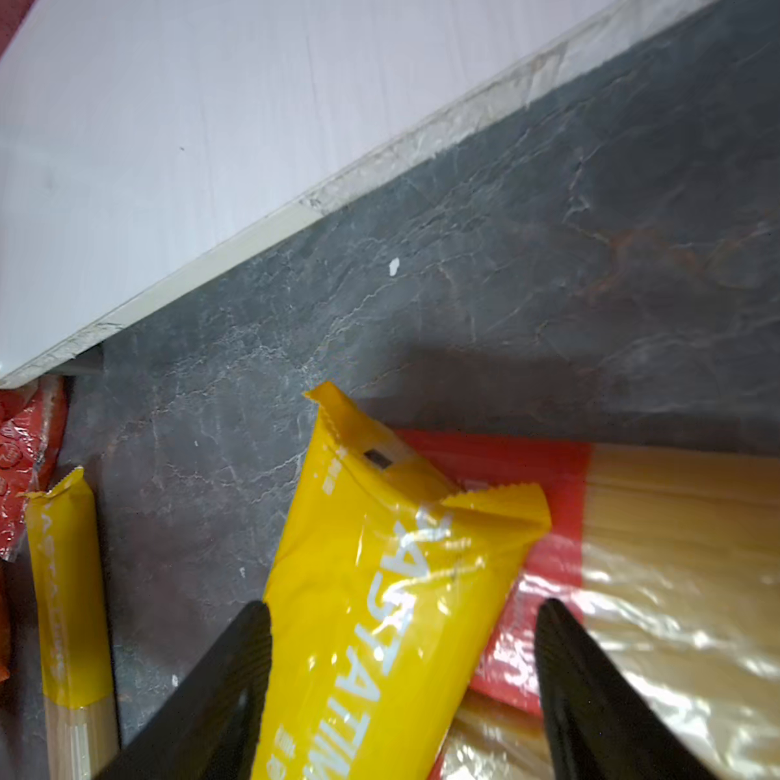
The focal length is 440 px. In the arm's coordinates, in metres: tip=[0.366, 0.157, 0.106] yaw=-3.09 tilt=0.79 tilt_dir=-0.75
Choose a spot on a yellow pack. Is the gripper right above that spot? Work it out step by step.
Yellow pack: pixel (401, 554)
Spot straight below the gripper: (464, 577)
Gap right in the image ≈ -0.019 m
Gap up in the image ≈ 0.004 m
Image right, in the arm's axes = (cos(yaw), sin(yaw)) = (cos(-3.09), sin(-3.09)) = (-0.999, -0.052)
Image up, in the arm's axes = (-sin(yaw), cos(yaw)) = (0.052, -0.999)
Move = gap right × image right + gap up × image up = -0.019 × (-0.999, -0.052) + 0.004 × (0.052, -0.999) = (0.019, -0.003) m
Goal = tip + move = (0.366, 0.157) + (0.019, -0.003) = (0.385, 0.154) m
Distance to move = √(0.019² + (-0.003)²) = 0.019 m
Lined up (within 0.02 m)? 0.019 < 0.02, so yes
